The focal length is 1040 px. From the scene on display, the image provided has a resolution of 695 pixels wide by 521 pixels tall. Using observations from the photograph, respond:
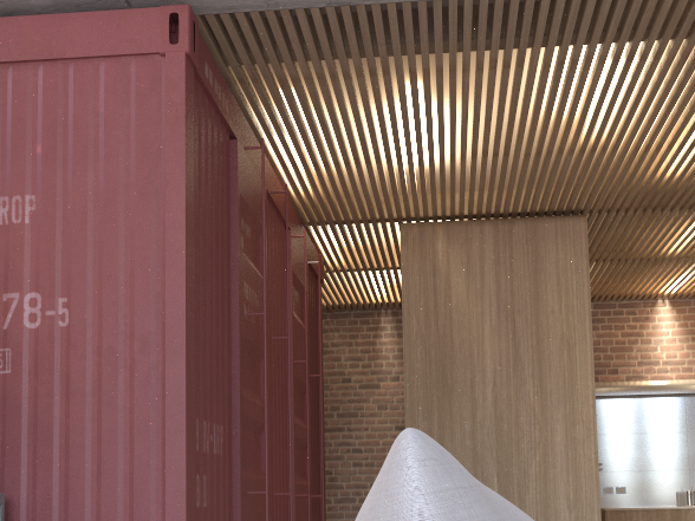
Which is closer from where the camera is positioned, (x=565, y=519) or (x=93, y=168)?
(x=93, y=168)

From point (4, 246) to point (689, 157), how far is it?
471 centimetres

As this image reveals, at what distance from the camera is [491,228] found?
834 cm

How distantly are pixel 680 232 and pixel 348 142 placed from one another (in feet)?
11.2

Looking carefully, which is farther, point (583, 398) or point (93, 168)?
point (583, 398)

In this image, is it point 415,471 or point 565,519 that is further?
point 565,519

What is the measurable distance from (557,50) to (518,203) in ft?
7.34

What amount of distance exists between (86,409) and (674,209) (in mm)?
5546

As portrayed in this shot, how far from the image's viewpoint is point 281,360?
7155mm

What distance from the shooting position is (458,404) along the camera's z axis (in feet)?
26.4

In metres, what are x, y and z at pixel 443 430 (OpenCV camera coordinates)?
(0.75, 1.33, 8.00)

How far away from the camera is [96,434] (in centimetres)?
443

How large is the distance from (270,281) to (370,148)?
4.51 ft

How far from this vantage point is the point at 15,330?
180 inches

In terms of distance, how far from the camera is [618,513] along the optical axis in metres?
10.5

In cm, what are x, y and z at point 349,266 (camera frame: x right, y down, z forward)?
(2, 6, 1012)

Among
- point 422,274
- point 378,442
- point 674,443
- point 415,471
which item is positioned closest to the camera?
point 415,471

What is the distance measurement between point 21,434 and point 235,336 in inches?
54.9

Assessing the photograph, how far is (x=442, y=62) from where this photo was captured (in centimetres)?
561

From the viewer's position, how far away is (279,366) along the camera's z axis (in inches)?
279

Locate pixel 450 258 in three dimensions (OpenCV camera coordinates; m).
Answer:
(0.83, -0.01, 8.32)

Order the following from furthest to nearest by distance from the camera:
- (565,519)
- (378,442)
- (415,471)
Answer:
(378,442) > (565,519) > (415,471)

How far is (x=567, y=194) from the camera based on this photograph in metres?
7.94
